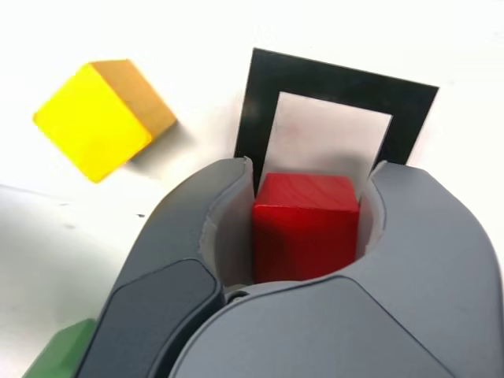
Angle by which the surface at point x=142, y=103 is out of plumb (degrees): 0 degrees
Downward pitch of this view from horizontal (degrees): 65 degrees
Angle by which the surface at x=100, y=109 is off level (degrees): 1 degree
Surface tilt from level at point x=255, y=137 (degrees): 0 degrees
